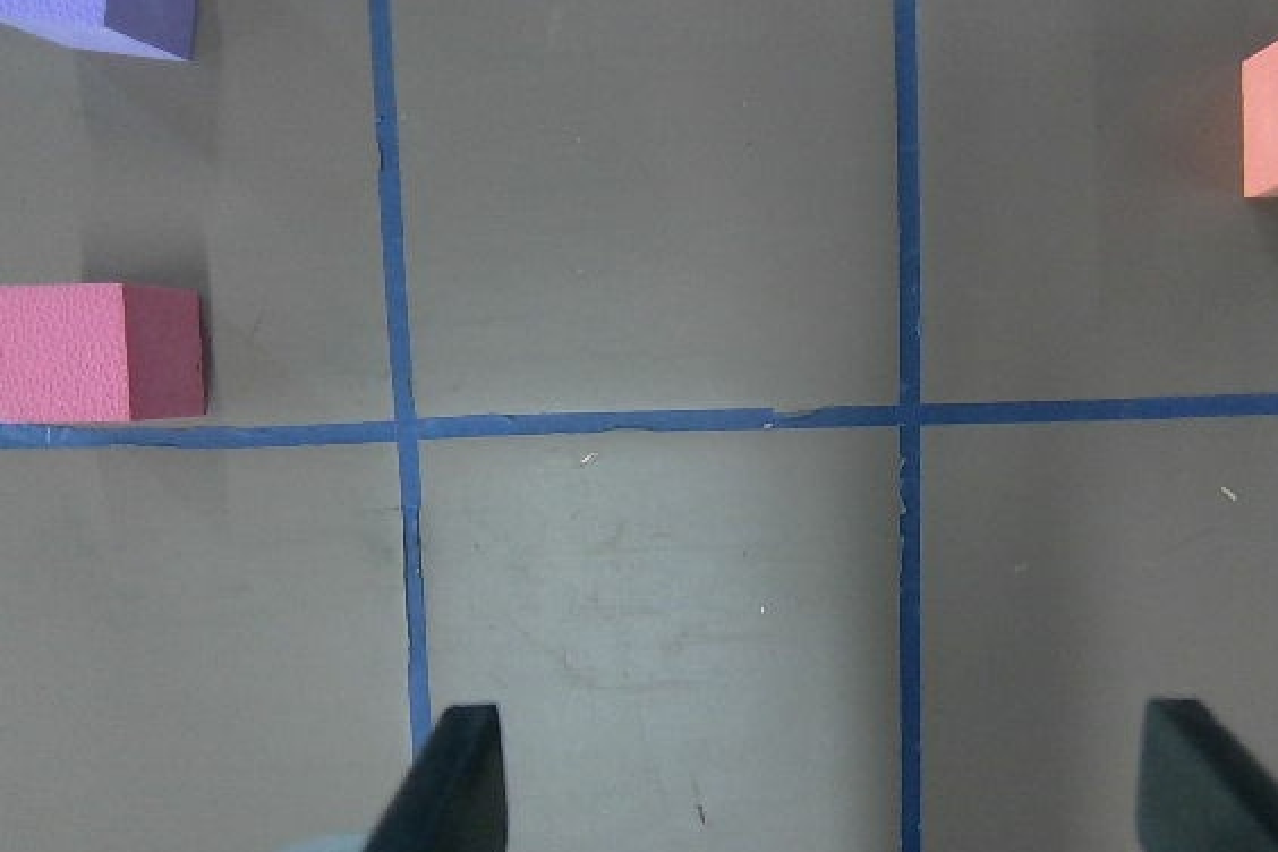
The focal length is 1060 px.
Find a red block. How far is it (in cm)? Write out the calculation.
Position in the image: (94, 354)
Edge pixels: (103, 284), (103, 422)
Apparent size = 422 - 284 = 138 px
Physical size: about 5.9 cm
Distance = focal length * physical size / apparent size = 1060 * 5.9 / 138 = 45.3 cm
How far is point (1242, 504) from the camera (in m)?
0.49
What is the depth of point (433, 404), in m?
0.51
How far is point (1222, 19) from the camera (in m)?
0.47
